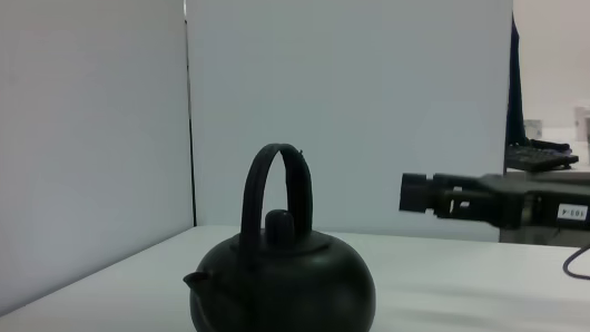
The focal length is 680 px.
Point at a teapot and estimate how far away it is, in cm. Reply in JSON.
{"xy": [282, 293], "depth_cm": 44.6}
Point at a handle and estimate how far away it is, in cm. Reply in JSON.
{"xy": [300, 197], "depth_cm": 51.3}
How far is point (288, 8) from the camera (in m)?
0.875
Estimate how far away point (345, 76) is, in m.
0.867
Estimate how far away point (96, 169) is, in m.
0.767
